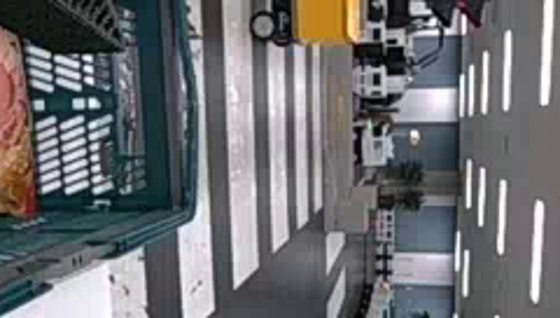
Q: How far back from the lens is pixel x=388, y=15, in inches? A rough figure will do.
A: That's 373 inches.
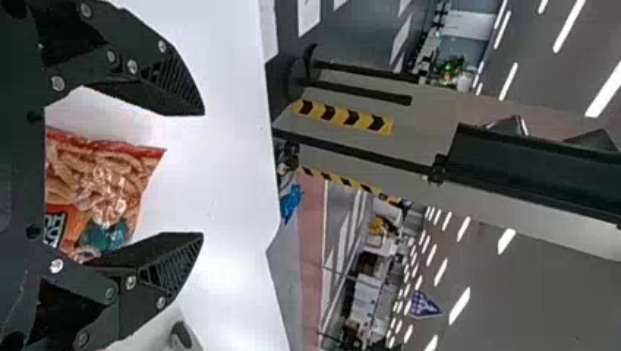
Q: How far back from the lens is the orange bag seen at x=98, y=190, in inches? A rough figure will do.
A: That's 11 inches.
